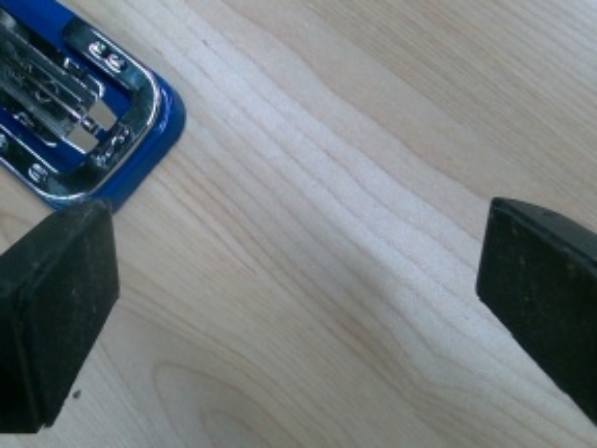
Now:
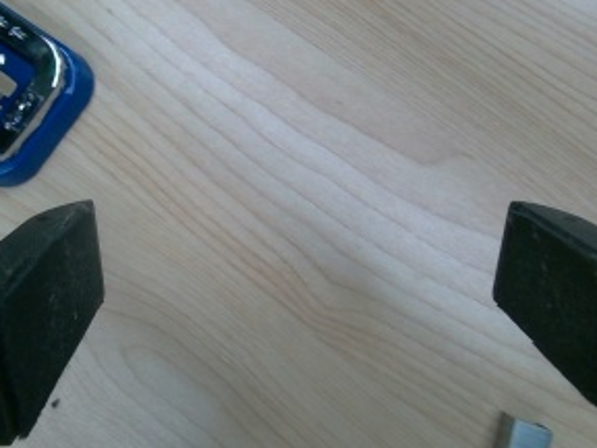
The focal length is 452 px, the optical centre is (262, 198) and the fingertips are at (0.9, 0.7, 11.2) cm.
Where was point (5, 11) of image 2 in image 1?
[99, 36]
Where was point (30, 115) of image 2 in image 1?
[122, 150]
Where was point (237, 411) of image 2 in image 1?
out of view
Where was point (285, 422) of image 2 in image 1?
out of view
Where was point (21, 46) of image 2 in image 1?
[120, 76]
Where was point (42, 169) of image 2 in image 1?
[124, 206]
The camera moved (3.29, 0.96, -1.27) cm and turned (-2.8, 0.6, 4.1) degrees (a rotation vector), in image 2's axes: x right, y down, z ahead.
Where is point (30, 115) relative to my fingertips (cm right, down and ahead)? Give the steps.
Match in image 1: (122, 150)
Lens distortion: small
With the camera's turn undone = (122, 150) rotated by (2.8, -0.6, -4.1) degrees = (112, 138)
Disparity in x = 112 - 30 = 82 px
Pixels from centre = 112 - 262 = -150 px
Depth = (focal length * move right - pixels from centre * move ahead) / disparity = (452 * 3.29 - (-150) * (-1.27)) / 82 = (1487.08 - 190.5) / 82 = 1296.58 / 82 = 15.8 cm
Right of the camera = (x - centre x) * depth / focal length = (30 - 262) * 15.8 / 452 = -8.1 cm
Down from the camera = (y - centre y) * depth / focal length = (115 - 198) * 15.8 / 452 = -2.9 cm
Offset = (right, down, depth) - fingertips = (-8.1, -2.9, 15.8) - (0.9, 0.7, 11.2) = (-9.0, -3.6, 4.6) cm
Between the fingers? no
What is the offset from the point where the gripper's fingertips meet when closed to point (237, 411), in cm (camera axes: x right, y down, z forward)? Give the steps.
Match in image 1: out of view, so can't triangulate
Depth ~ 15.5 cm
Right of the camera = (x - centre x) * depth / focal length = (237 - 262) * 15.5 / 452 = -0.9 cm
Down from the camera = (y - centre y) * depth / focal length = (411 - 198) * 15.5 / 452 = 7.3 cm
Offset = (right, down, depth) - fingertips = (-0.9, 7.3, 15.5) - (0.9, 0.7, 11.2) = (-1.8, 6.6, 4.3) cm
Between the fingers? no
